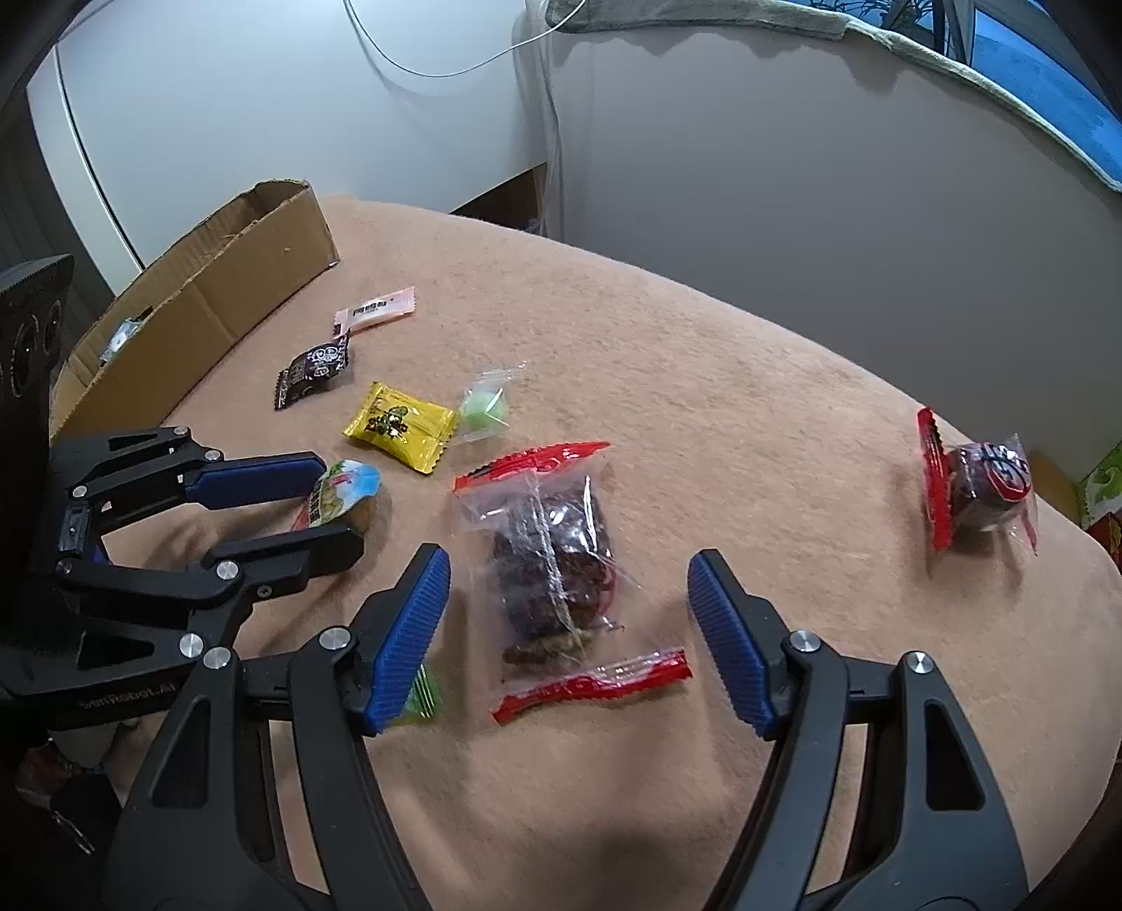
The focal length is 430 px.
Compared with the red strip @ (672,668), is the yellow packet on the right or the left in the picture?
left
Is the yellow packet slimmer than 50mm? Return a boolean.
True
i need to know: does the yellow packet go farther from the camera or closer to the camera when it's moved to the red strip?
closer
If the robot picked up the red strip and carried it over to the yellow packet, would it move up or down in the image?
up
